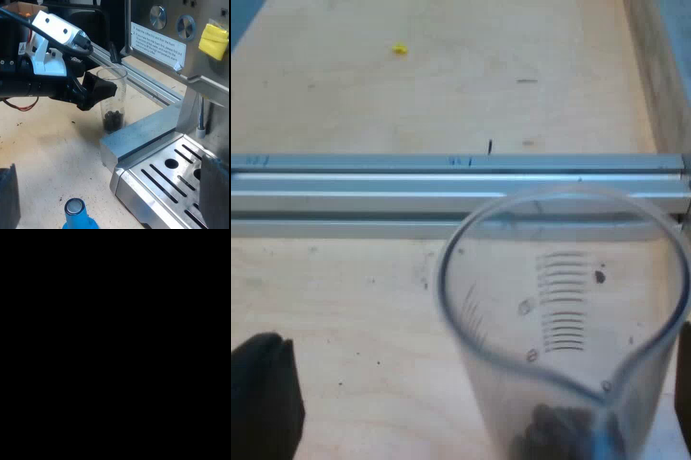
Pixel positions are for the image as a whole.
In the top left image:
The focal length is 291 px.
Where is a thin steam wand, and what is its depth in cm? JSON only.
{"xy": [200, 112], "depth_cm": 39.4}
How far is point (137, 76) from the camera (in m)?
0.65
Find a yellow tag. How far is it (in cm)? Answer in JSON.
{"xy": [214, 38], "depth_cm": 20.2}
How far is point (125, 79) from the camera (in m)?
0.48
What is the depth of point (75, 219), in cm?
34.0
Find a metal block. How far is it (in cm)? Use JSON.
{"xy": [139, 136], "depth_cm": 45.9}
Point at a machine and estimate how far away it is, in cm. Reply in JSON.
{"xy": [179, 47], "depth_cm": 24.0}
